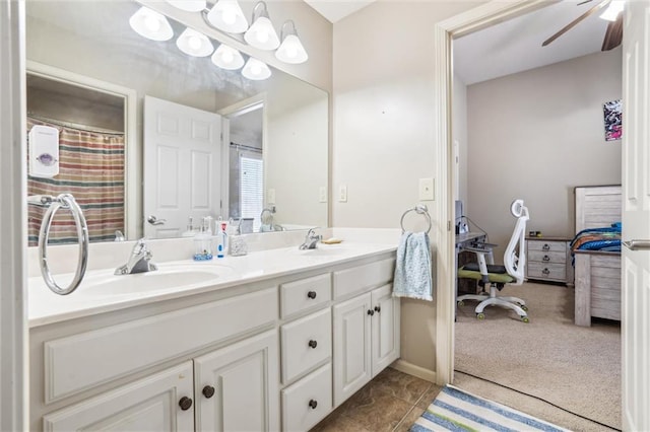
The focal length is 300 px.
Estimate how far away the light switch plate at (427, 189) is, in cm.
172.7
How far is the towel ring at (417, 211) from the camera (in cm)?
173.4
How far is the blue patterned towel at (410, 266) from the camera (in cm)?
164.4
